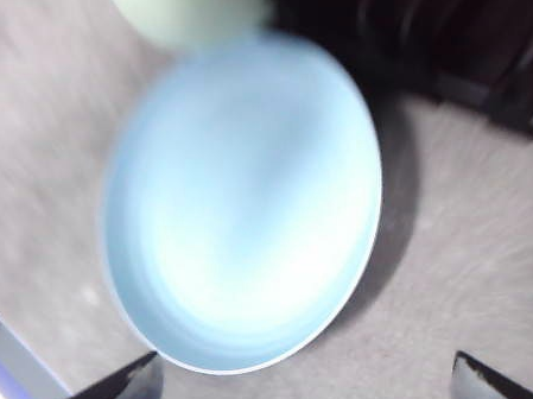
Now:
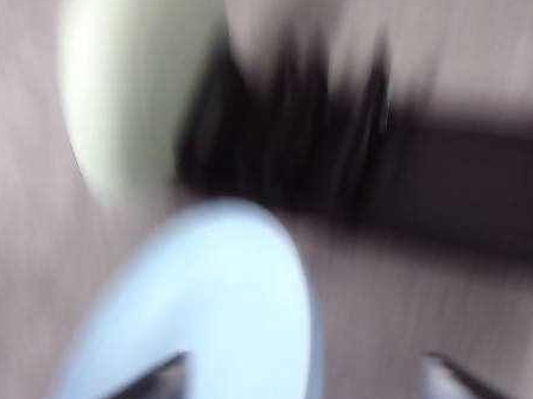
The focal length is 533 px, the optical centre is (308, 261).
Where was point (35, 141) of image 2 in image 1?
out of view
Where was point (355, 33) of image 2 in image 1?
out of view
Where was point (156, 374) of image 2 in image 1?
on the gripper
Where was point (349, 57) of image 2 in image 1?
out of view
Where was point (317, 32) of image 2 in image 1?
out of view
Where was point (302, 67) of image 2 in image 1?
out of view
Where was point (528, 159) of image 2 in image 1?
out of view
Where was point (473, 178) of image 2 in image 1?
out of view
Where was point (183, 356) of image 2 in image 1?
moved
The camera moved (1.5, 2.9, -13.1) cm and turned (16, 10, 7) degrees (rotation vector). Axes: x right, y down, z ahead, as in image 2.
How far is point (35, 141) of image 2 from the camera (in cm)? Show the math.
Same point in image 1: out of view, so can't triangulate
Depth ≈ 58.4 cm
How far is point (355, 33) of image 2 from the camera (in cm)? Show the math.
Same point in image 1: out of view, so can't triangulate
Depth ≈ 48.2 cm
